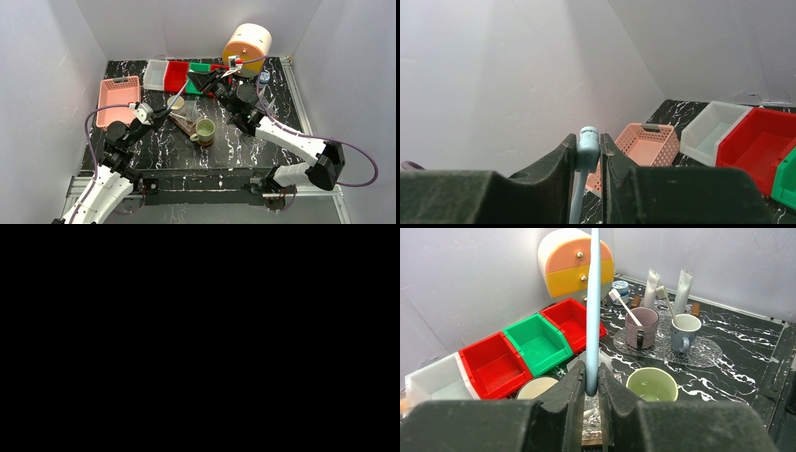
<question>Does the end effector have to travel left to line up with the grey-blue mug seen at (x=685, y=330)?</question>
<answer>No.</answer>
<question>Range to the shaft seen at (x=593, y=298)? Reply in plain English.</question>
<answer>137 millimetres, roughly.</answer>
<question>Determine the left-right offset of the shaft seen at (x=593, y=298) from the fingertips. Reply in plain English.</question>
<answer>2 millimetres right, more or less.</answer>
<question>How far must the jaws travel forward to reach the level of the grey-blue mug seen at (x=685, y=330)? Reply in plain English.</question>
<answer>Estimated 244 millimetres.</answer>
